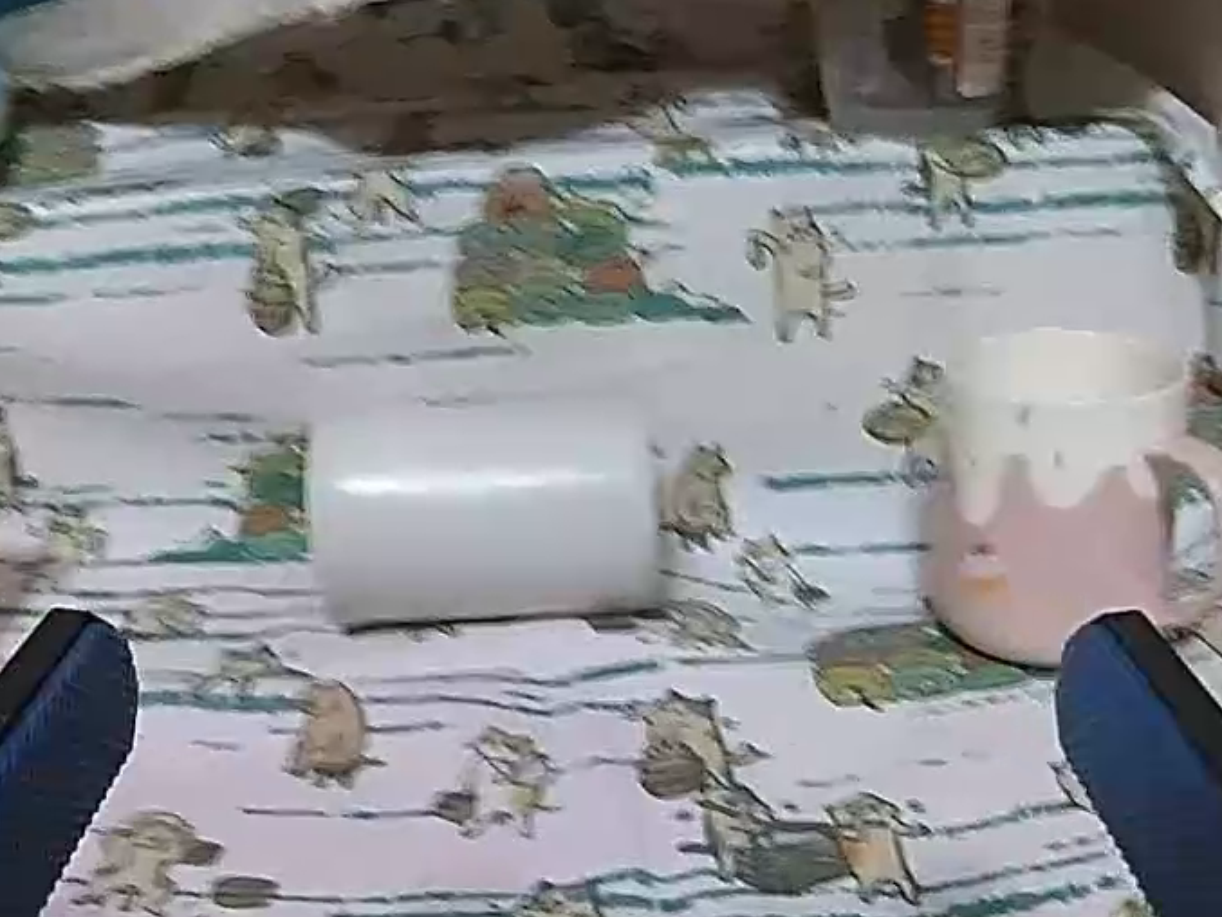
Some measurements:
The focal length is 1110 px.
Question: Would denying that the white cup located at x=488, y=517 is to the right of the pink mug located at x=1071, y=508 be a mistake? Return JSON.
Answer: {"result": "no"}

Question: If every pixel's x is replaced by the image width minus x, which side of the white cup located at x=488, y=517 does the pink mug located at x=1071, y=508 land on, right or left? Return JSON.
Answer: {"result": "left"}

